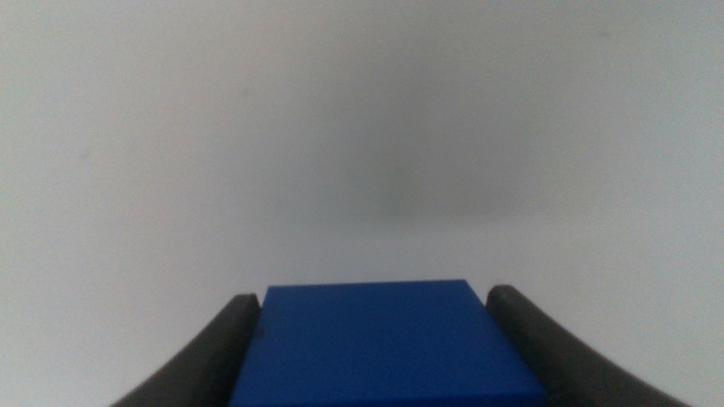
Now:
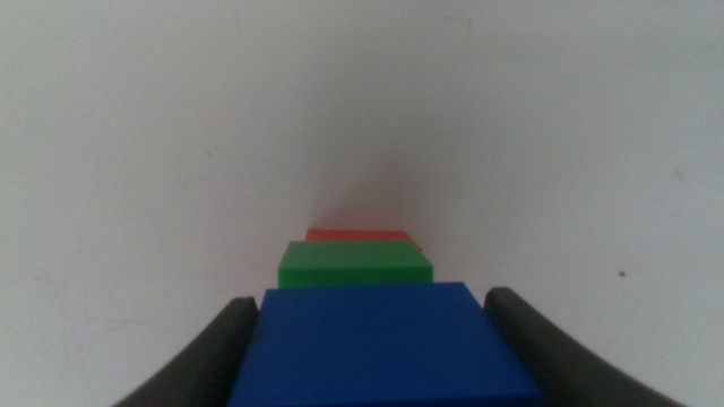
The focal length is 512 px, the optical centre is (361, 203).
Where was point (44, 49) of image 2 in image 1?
[673, 192]
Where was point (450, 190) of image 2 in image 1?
out of view
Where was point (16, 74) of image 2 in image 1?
[634, 226]
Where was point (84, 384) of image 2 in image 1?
out of view
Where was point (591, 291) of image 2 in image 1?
out of view
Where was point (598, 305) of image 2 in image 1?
out of view
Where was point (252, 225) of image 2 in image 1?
out of view
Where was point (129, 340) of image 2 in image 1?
out of view
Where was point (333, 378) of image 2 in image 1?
on the gripper
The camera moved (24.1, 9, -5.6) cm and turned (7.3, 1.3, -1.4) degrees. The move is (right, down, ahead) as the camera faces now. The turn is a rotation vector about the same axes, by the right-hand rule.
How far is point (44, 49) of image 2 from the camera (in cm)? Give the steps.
Match in image 1: (673, 192)
Lens distortion: small
Without the rotation = (673, 192) rotated by (-7.3, -1.3, 1.4) degrees = (659, 265)
Shift in x = 659 - 44 = 615 px
Pixels from centre = 659 - 361 = 298 px
Depth = (focal length * move right - pixels from centre * move ahead) / shift = (512 * 24.1 - 298 * (-5.6)) / 615 = (12339.2 - (-1668.8)) / 615 = 14008 / 615 = 22.8 cm
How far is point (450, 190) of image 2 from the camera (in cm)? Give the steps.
Match in image 1: out of view, so can't triangulate
Estimated depth ≈ 25.9 cm
